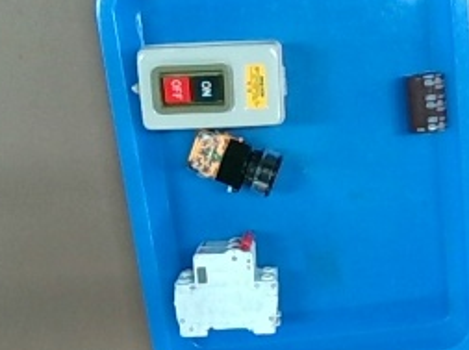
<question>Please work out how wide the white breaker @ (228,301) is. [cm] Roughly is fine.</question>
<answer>approx. 8 centimeters</answer>
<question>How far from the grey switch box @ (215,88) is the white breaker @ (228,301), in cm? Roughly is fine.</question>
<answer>approx. 16 centimeters</answer>
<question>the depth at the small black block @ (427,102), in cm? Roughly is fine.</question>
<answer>approx. 52 centimeters</answer>
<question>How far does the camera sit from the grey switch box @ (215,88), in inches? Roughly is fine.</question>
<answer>approx. 19 inches</answer>
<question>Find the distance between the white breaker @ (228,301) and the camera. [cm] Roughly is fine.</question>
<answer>approx. 55 centimeters</answer>
